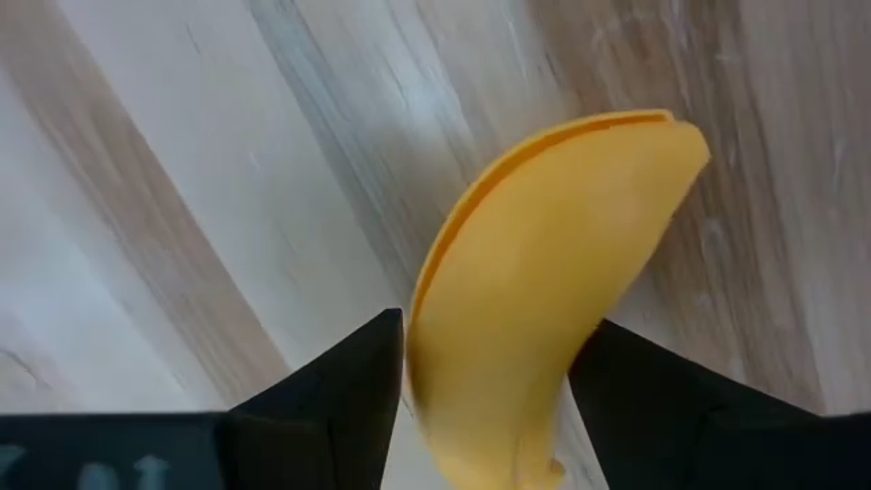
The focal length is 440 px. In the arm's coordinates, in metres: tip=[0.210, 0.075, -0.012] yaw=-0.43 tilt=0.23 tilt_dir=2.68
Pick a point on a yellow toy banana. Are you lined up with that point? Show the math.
Yellow toy banana: at (546, 272)
Where the gripper would land: (480, 326)
Gap right in the image ≈ 0.014 m
Gap up in the image ≈ 0.025 m
Image right, in the arm's axes = (cos(yaw), sin(yaw)) = (cos(-0.43), sin(-0.43)) = (0.909, -0.417)
Image up, in the arm's axes = (-sin(yaw), cos(yaw)) = (0.417, 0.909)
Move = gap right × image right + gap up × image up = 0.014 × (0.909, -0.417) + 0.025 × (0.417, 0.909) = (0.023, 0.017) m
Goal = tip + move = (0.210, 0.075) + (0.023, 0.017) = (0.233, 0.092) m
Distance to move = √(0.023² + 0.017²) = 0.029 m
Lined up (within 0.02 m)? 0.029 ≥ 0.02, so no
